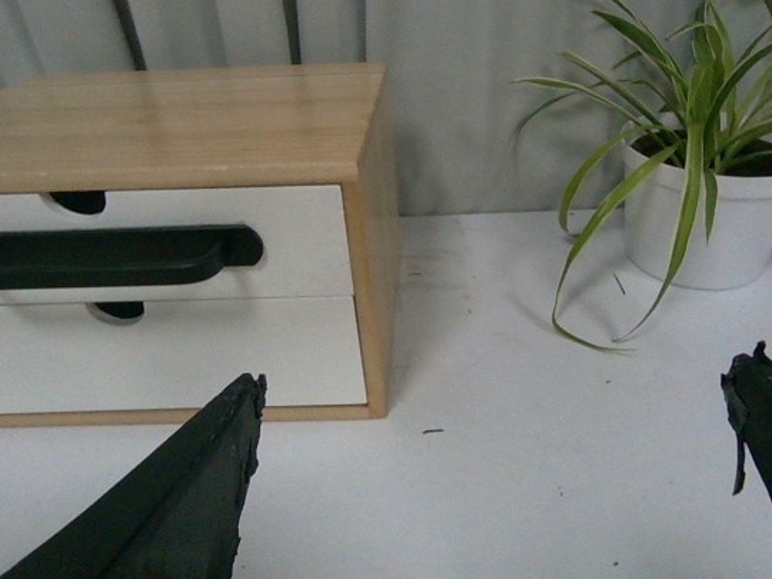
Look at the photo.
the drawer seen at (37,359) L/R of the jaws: Left.
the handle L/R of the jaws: Left.
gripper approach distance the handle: 209 millimeters.
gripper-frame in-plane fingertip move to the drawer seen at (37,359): Left 286 millimeters, down 202 millimeters.
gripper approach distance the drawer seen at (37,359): 234 millimeters.
